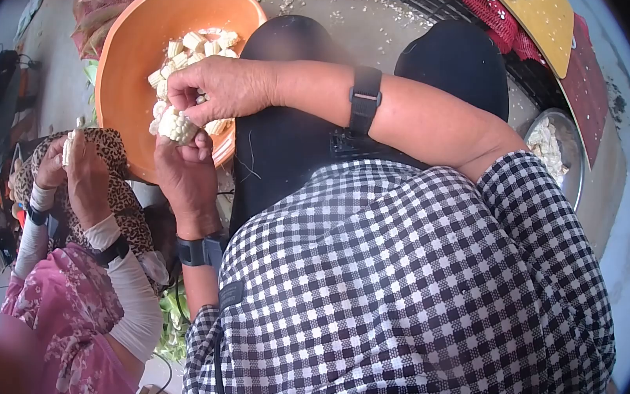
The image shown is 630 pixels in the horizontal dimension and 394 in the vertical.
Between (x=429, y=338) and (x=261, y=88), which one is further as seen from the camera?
(x=261, y=88)

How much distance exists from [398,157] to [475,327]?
0.678ft

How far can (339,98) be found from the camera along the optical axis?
202 mm

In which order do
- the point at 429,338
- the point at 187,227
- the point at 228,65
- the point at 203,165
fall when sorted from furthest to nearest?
the point at 203,165
the point at 187,227
the point at 228,65
the point at 429,338

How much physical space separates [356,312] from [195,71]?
0.250 metres

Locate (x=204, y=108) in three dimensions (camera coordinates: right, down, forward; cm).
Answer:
(-10.9, -9.0, 21.0)

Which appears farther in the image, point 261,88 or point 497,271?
point 261,88

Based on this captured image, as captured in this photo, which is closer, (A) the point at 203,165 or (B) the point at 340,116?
(B) the point at 340,116

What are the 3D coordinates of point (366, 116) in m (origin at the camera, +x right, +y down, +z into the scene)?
(0.047, -0.074, 0.207)

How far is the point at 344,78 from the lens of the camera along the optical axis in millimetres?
195

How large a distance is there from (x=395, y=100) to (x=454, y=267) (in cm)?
14.3

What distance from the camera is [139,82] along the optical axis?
527 mm

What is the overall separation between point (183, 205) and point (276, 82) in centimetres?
16.8

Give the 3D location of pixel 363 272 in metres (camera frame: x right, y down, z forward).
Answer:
(0.037, 0.056, 0.171)

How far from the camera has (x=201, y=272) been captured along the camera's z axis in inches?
10.86

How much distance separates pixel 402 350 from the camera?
11.0cm

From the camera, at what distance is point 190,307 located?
285 mm

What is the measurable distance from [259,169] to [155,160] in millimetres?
130

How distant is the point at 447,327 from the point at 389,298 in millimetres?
48

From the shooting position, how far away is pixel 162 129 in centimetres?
23.0

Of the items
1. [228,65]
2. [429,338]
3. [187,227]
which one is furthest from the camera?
[187,227]

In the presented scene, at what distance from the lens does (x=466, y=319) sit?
0.109m

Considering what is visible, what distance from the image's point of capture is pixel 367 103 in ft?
0.649
